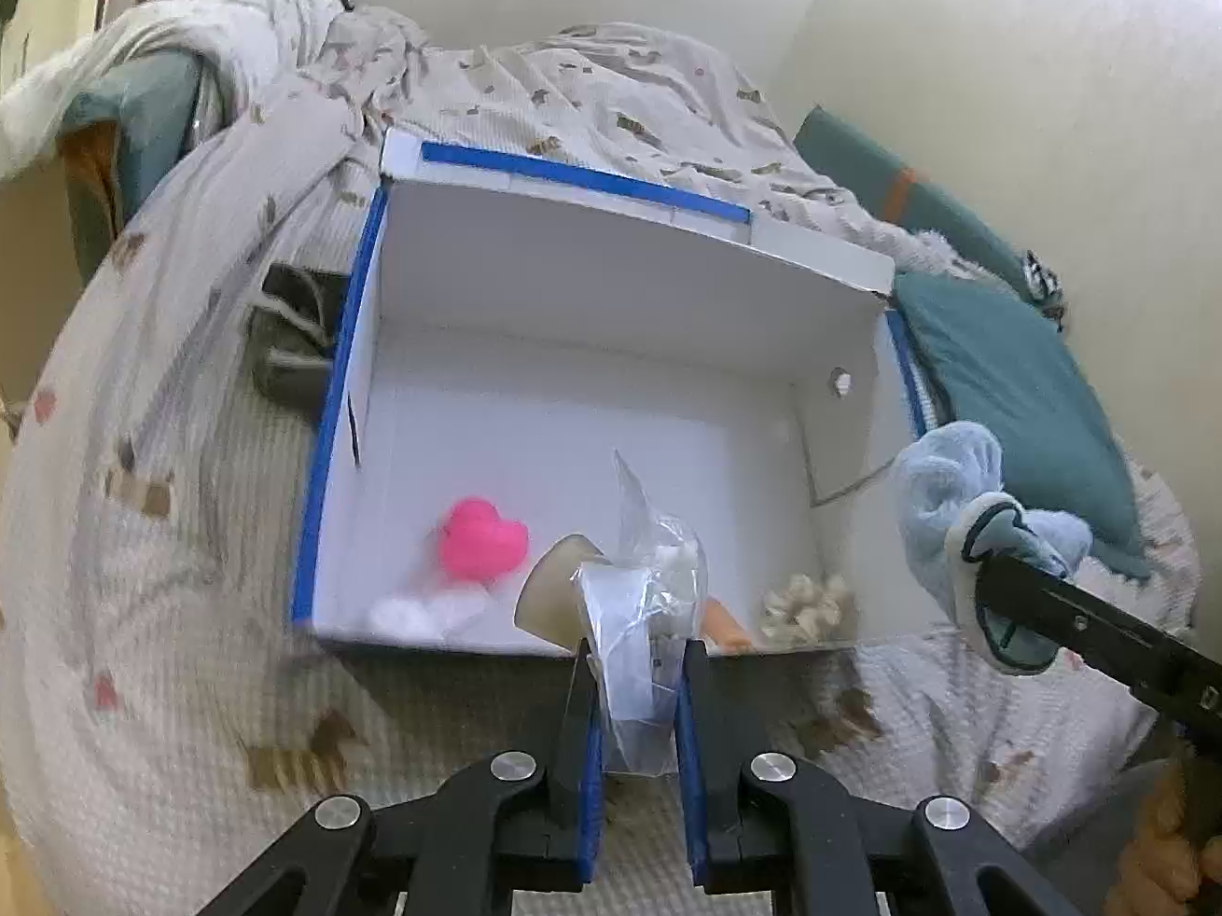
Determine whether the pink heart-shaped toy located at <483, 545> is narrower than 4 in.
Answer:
Yes
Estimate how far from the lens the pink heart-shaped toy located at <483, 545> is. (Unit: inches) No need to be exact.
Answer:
Roughly 11 in
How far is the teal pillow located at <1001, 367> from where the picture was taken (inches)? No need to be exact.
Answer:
Roughly 27 in
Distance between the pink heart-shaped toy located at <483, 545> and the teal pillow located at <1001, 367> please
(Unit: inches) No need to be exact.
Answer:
Roughly 30 in
